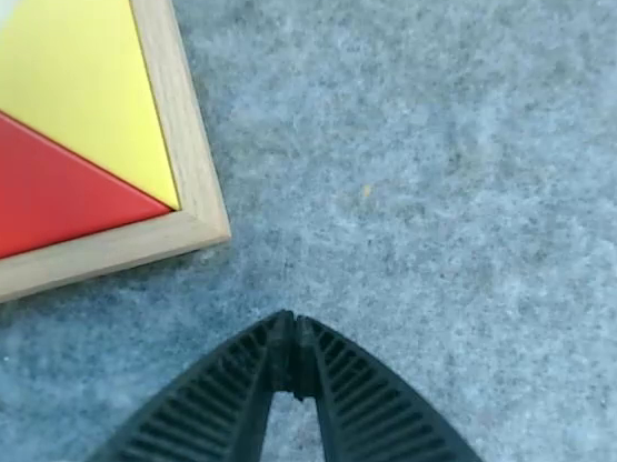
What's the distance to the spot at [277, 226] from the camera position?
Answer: I'd estimate 0.141 meters.
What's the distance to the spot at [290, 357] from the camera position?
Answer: I'd estimate 0.116 meters.
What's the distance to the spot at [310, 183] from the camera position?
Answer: I'd estimate 0.142 meters.
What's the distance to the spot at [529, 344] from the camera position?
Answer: I'd estimate 0.135 meters.
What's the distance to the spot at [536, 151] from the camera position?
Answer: I'd estimate 0.142 meters.
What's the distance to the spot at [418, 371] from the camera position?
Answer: I'd estimate 0.135 meters.
